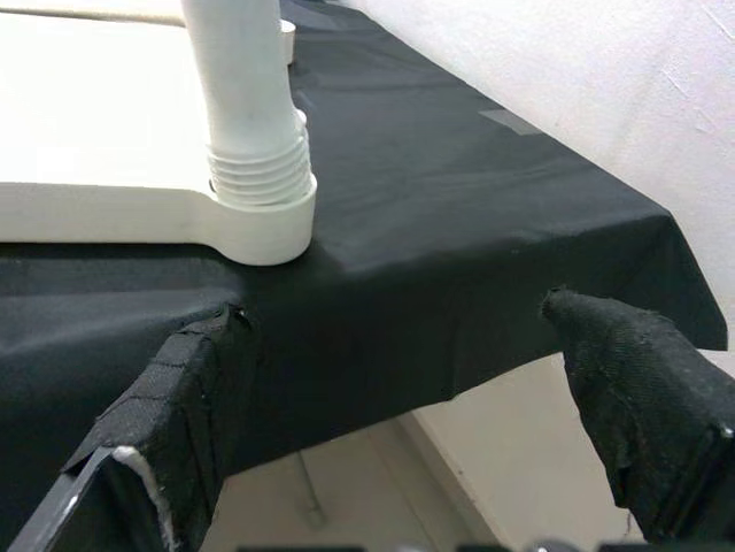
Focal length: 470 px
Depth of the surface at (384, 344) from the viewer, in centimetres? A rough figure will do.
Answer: About 30 cm from the camera.
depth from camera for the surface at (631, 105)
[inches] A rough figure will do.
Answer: 16 in or so.
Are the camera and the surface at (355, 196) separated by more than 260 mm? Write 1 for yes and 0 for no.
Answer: 1
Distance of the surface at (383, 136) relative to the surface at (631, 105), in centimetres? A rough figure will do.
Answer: I'd say 22 cm.
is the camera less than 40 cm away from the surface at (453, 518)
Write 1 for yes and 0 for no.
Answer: 0
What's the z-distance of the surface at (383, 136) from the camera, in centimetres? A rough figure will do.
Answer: Its depth is about 44 cm.
